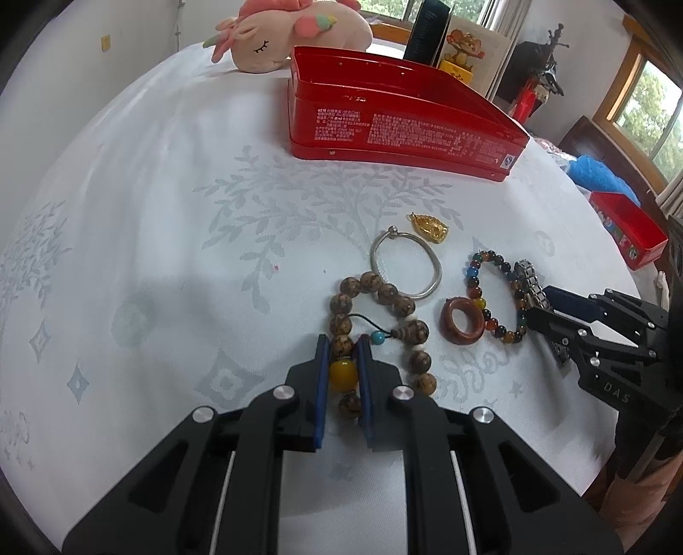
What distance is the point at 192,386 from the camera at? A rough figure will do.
Around 103 mm
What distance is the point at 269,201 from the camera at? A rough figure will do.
Around 169 mm
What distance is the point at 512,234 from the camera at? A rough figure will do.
Around 201 mm
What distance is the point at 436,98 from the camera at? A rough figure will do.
Around 342 mm
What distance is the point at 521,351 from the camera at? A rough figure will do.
Around 141 mm
